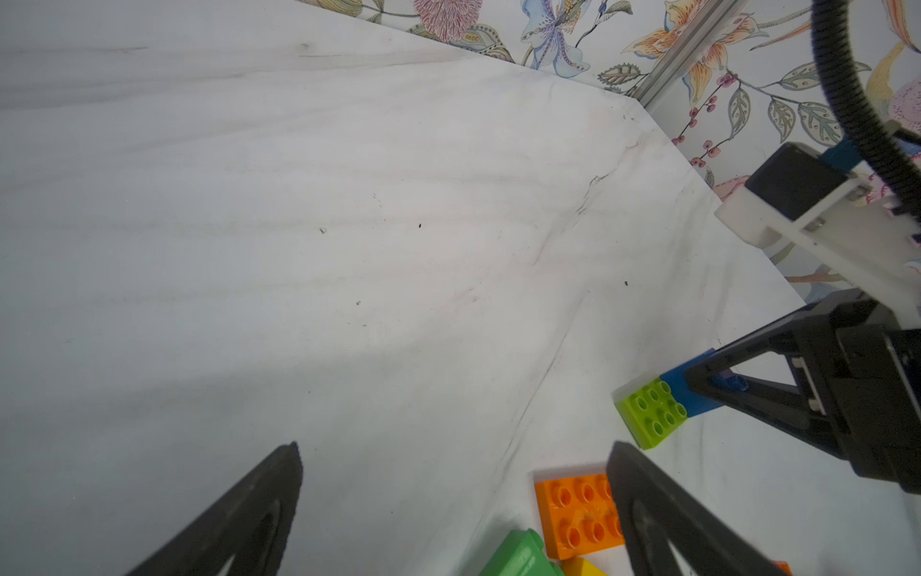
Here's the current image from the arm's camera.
(1) Distance of the orange brick seen at column 580, row 521 from the gripper fingertips? A rough figure will do.
Solution: ~118 mm
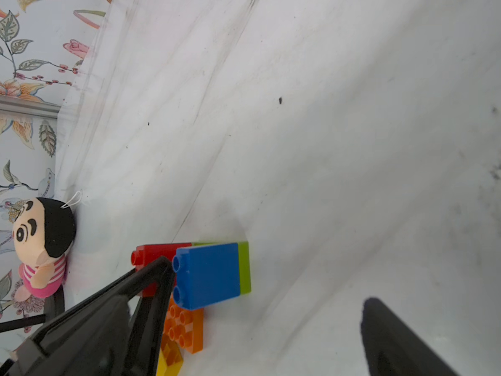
(2) Distance of the blue brick seen at column 204, row 266 from the gripper fingertips? A rough figure will do.
Solution: ~70 mm
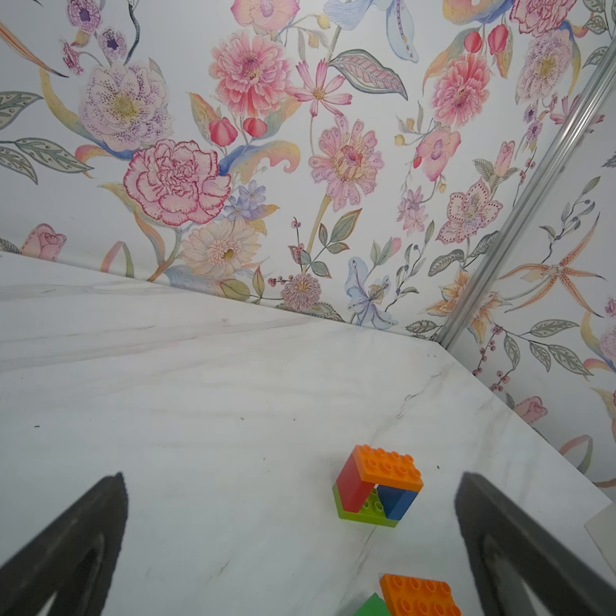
(3) Distance of the orange brick seen at column 402, row 591 from the gripper fingertips? A rough figure will do.
Solution: ~266 mm
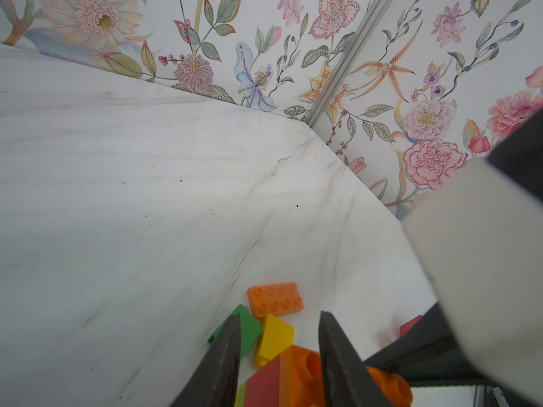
(4) Distance of the yellow brick seen at column 275, row 340 from the gripper fingertips? A rough figure will do.
Solution: ~143 mm
